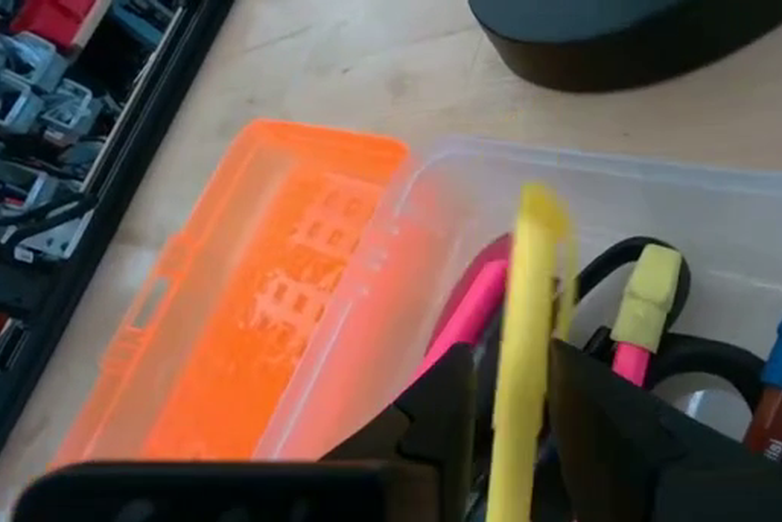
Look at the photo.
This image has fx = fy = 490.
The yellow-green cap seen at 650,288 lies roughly 3.9 cm from the fingertips.
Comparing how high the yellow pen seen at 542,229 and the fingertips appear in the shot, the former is higher.
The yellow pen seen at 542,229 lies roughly 3.3 cm from the fingertips.
